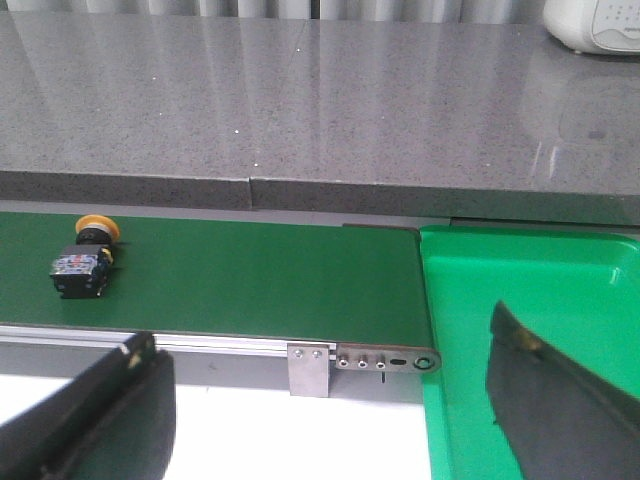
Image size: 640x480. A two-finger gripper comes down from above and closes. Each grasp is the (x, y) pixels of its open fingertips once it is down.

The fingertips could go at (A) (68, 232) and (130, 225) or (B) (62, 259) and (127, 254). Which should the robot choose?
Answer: B

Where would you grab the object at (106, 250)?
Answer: [[48, 262], [138, 257]]

